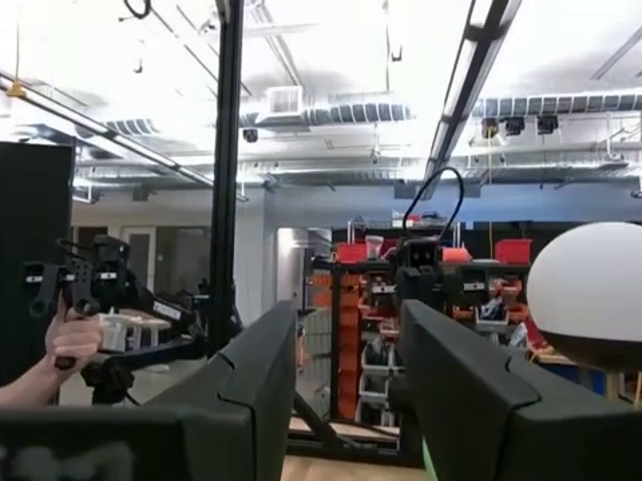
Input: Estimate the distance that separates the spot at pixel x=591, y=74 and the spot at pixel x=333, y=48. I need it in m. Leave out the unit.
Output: 2.194
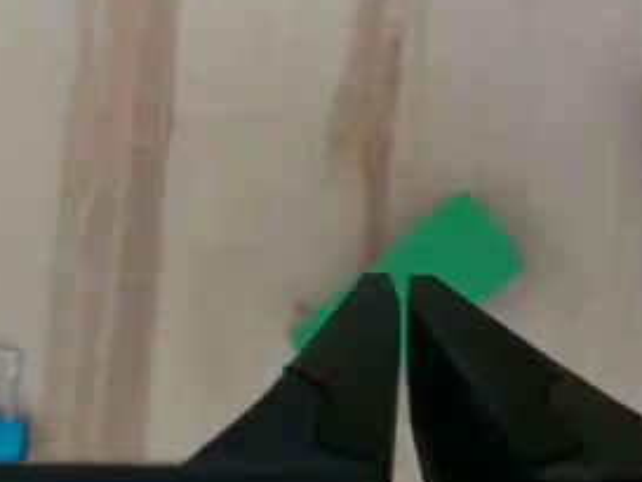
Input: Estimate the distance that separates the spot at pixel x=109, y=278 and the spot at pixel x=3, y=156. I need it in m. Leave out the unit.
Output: 0.036
